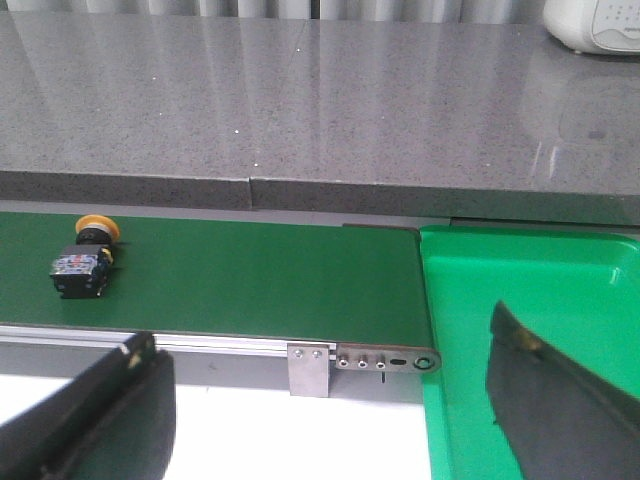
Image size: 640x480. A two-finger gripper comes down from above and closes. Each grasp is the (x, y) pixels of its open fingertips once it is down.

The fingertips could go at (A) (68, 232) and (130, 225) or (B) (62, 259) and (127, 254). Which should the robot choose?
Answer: B

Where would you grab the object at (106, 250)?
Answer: [[48, 262], [138, 257]]

